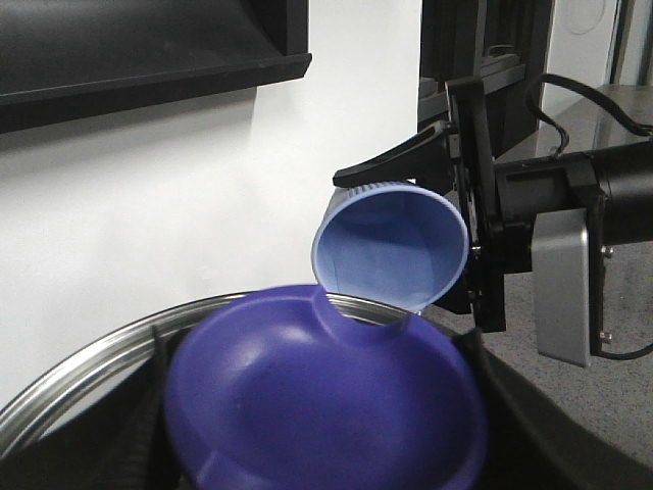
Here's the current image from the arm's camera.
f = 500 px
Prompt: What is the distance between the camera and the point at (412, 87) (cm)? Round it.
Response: Close to 82 cm.

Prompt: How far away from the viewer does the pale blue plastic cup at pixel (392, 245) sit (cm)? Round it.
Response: That's 32 cm.

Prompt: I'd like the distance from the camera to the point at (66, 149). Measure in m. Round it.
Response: Depth: 0.40 m.

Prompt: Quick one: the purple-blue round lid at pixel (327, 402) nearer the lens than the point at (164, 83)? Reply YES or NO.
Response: YES

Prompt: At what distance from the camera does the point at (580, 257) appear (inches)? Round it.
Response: Looks like 8 in.

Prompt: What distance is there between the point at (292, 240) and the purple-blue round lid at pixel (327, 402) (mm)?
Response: Just about 565 mm.

